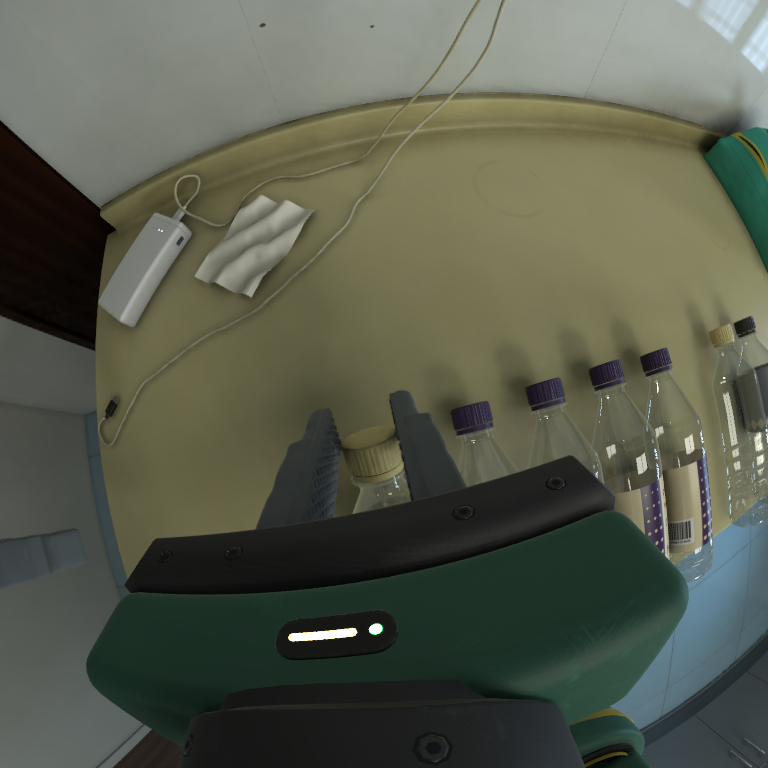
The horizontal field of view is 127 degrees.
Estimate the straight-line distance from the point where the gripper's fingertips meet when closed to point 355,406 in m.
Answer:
0.116

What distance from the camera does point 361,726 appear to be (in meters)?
0.023

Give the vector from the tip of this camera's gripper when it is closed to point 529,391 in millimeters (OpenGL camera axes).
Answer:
(125, 14, -74)

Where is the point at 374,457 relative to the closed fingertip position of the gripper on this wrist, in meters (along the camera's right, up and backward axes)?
(0.006, -0.017, 0.014)

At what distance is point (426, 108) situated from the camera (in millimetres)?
315

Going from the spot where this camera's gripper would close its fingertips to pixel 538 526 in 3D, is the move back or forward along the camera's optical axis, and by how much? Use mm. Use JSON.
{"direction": "back", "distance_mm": 129}

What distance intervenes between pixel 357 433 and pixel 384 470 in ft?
0.100

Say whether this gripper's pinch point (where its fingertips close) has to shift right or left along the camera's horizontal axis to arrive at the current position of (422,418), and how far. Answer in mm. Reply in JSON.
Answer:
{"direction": "right", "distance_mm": 26}

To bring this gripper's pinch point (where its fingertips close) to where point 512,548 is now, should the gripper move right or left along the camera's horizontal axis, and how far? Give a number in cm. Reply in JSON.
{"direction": "right", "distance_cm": 3.2}

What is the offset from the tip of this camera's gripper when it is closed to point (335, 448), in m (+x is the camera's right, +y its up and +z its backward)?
(-0.013, -0.012, 0.019)

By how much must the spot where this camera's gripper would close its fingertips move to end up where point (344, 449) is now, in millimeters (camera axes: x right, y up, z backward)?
(-10, -14, 8)

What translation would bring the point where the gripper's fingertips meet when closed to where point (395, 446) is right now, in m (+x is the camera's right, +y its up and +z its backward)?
(0.016, -0.013, 0.007)

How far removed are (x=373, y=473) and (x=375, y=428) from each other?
0.100ft

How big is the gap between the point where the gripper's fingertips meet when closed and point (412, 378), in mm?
124

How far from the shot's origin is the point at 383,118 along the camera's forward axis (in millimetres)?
323

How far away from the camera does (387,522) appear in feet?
0.222

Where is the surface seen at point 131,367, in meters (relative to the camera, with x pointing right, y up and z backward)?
(-0.284, 0.019, -0.319)

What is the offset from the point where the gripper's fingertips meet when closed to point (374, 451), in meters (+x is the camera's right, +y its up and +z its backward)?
(0.006, -0.014, 0.014)

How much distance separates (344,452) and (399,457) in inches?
1.14

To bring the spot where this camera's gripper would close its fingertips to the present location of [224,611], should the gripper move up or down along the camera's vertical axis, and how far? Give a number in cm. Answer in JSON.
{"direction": "down", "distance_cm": 2.1}
